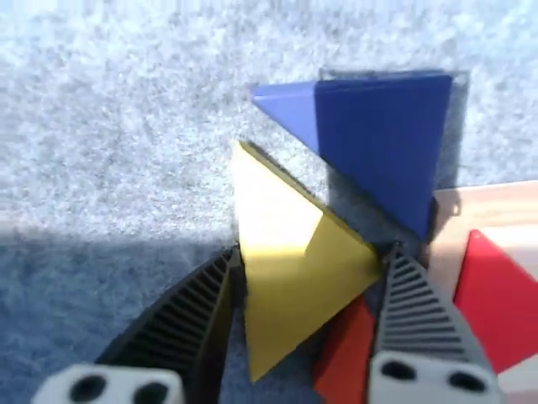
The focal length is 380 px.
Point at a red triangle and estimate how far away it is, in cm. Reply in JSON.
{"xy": [496, 298], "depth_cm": 12.4}
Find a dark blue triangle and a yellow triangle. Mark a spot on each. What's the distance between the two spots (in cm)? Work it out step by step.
Dark blue triangle: at (376, 126), depth ≈ 9.0 cm
Yellow triangle: at (308, 264), depth ≈ 11.7 cm
Offset across the image ≈ 3.9 cm
Depth offset = 11.7 − 9.0 = 2.7 cm
Straight-line distance = √(offset across the image² + depth offset²) = √(3.9² + 2.7²) = 4.7 cm
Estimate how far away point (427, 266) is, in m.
0.120
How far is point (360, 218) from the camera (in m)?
0.113
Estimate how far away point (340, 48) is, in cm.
8.8
